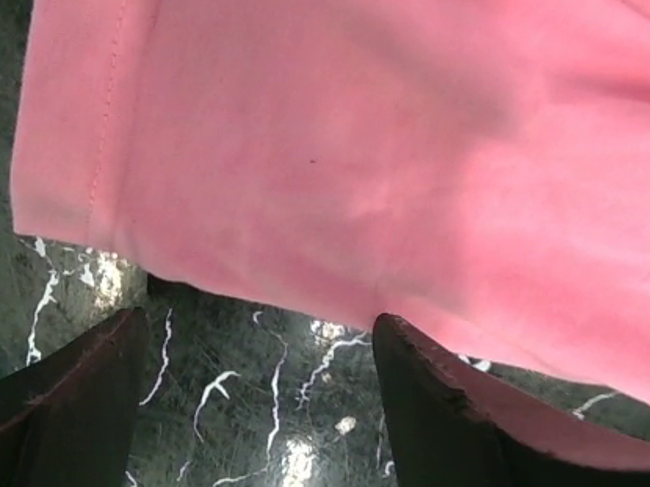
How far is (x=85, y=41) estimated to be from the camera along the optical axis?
0.115 meters

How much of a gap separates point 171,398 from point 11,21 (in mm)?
105

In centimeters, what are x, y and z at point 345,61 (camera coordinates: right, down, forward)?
(0.4, -3.8, 12.9)

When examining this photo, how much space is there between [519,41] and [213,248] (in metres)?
0.080

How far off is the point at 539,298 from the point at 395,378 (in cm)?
4.3

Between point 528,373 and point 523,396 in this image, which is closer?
point 523,396

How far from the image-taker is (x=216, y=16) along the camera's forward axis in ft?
0.399

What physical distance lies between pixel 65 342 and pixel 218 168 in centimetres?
6.9

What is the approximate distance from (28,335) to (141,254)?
0.047 meters

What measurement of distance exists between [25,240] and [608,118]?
138mm

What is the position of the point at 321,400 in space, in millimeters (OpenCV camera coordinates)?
(-1, 44, 173)

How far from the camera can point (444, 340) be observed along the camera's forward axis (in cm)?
15.8

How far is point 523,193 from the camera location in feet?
0.465

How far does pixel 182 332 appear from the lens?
0.162m

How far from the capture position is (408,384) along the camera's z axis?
12.4cm

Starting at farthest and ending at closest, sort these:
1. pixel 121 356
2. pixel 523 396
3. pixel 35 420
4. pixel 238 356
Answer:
pixel 238 356 > pixel 121 356 > pixel 523 396 > pixel 35 420

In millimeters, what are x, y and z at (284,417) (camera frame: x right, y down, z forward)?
(-12, 50, 175)

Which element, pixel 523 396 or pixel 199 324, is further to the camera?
pixel 199 324

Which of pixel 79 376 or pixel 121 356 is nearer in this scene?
pixel 79 376

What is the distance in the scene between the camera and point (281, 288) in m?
0.151

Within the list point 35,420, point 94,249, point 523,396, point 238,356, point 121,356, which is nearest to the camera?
point 35,420

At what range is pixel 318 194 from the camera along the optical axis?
0.141 meters

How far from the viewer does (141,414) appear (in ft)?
0.566
